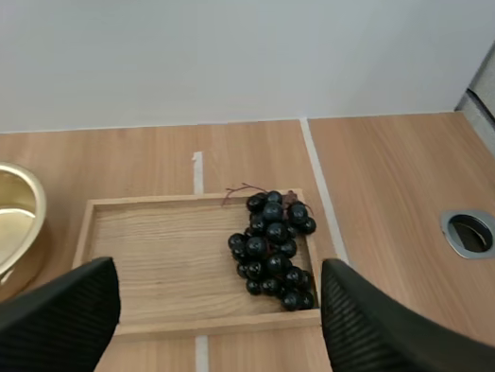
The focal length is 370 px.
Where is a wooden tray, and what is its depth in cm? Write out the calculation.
Location: (180, 286)
Edge pixels: (191, 195), (199, 333)
Size in pixels = sqrt((199 - 191)**2 + (333 - 195)**2) = 138 px
Physical size ~ 16.0 cm
Depth = focal length * physical size / size in pixels = 370 * 16.0 / 138 = 42.9 cm
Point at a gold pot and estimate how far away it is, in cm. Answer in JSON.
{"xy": [0, 198], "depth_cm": 42.6}
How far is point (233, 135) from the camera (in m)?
0.550
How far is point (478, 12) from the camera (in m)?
0.474
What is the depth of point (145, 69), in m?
0.481
